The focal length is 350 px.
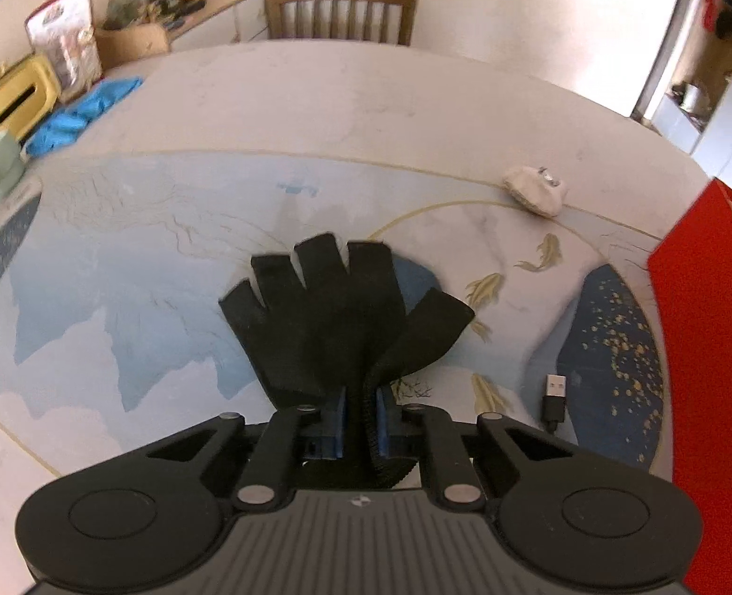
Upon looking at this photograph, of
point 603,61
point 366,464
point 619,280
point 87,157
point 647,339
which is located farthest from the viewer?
point 603,61

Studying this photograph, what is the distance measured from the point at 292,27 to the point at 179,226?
1001mm

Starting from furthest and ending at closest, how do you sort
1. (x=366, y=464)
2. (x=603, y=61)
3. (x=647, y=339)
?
(x=603, y=61) → (x=647, y=339) → (x=366, y=464)

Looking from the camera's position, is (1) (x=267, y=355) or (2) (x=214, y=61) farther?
(2) (x=214, y=61)

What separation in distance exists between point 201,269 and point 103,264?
0.094 meters

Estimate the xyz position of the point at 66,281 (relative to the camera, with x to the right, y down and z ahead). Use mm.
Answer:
(-243, -15, 208)

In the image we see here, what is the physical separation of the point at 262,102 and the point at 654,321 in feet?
1.384

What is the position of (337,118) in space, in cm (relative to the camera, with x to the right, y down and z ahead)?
(-2.7, -17.2, 30.6)

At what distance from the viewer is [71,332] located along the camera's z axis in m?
0.187

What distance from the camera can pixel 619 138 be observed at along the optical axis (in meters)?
0.341

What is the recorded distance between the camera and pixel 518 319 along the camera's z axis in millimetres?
204

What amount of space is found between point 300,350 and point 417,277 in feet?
0.283

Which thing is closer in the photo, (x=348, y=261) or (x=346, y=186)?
(x=348, y=261)

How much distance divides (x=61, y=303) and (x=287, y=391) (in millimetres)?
207

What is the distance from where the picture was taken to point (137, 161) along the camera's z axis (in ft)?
0.917

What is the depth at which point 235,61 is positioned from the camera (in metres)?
0.395

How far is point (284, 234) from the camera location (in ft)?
0.757

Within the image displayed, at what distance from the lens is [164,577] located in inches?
1.30

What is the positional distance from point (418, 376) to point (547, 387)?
0.246 feet

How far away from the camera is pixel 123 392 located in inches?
6.69

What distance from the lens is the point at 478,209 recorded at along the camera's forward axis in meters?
0.250

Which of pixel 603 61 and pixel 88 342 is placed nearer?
pixel 88 342

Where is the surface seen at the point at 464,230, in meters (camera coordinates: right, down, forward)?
(0.069, -0.047, 0.238)
